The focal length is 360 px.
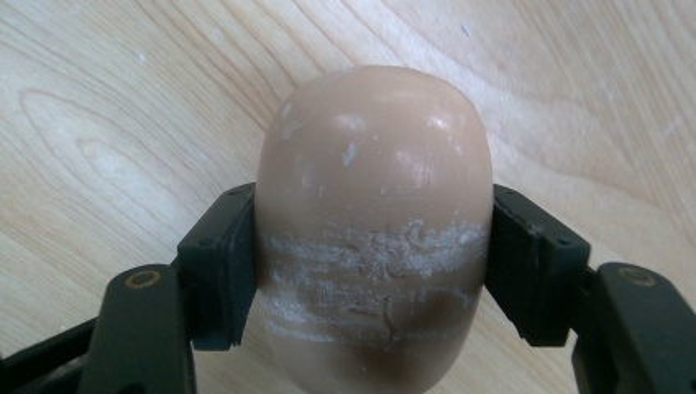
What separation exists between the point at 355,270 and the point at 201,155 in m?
0.076

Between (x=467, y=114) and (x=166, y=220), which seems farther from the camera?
(x=166, y=220)

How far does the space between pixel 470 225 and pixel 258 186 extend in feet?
0.149

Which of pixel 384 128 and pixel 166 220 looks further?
pixel 166 220

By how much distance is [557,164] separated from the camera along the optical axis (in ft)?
0.399

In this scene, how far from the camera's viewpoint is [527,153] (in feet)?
0.395

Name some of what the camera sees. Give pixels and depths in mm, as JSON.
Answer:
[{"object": "beige oval soap bar", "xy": [373, 204], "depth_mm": 67}]

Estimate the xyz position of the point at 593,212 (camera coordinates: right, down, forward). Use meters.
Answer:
(0.088, 0.006, 0.126)

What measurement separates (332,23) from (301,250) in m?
0.074

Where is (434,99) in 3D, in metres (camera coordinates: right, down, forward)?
(0.017, -0.019, 0.068)

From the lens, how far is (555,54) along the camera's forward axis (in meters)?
0.112

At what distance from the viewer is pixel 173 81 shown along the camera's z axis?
11.2 cm

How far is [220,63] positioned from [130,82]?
30mm

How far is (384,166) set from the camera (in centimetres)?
6.6

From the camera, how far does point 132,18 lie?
10.7 cm

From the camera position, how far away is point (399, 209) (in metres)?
0.067

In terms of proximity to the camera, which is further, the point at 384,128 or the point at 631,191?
the point at 631,191

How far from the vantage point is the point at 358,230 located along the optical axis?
68 mm
